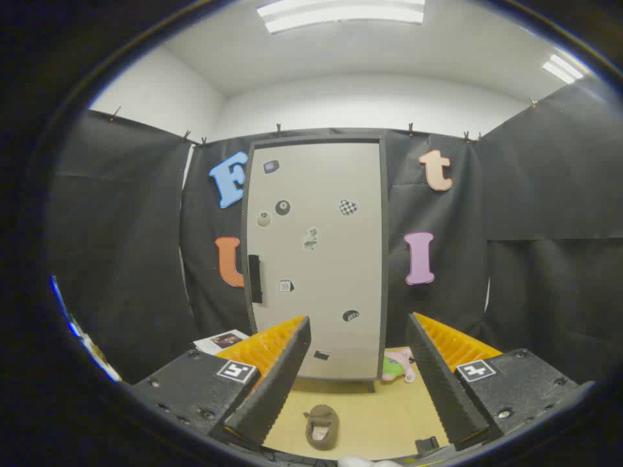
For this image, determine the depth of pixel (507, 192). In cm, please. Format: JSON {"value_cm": 74.4}
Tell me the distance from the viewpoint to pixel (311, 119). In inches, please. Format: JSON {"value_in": 52.3}
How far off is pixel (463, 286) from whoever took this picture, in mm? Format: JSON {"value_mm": 942}
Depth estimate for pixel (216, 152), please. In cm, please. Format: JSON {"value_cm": 129.7}
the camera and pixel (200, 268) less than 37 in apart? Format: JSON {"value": false}
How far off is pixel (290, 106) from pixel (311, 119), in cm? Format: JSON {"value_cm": 26.7}
